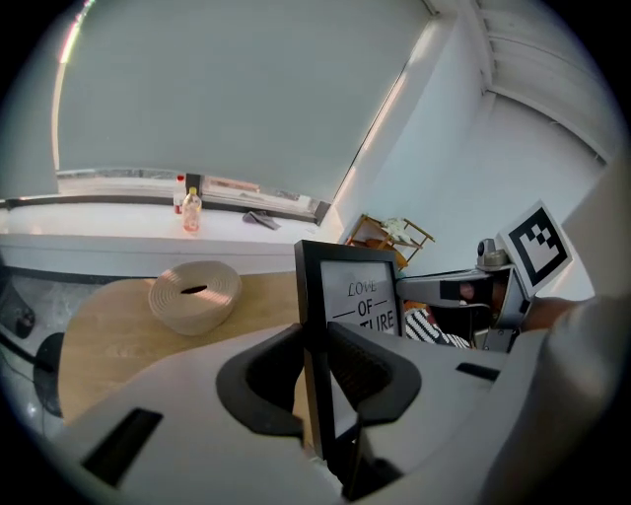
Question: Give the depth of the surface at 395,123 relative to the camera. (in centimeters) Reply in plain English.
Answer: Close to 80.4 centimetres.

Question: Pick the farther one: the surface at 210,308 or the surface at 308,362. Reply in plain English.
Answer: That's the surface at 210,308.

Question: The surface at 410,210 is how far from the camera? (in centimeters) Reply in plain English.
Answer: 149.6 centimetres.

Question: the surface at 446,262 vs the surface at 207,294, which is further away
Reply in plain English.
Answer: The more distant is the surface at 446,262.

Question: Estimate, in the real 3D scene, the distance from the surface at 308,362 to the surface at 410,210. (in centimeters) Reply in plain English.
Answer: Straight line: 183.8 centimetres.

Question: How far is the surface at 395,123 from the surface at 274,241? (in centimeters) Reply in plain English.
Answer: It comes to 120.3 centimetres.

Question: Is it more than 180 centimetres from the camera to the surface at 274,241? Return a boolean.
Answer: false

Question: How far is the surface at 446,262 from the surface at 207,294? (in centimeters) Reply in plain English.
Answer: roughly 260.4 centimetres

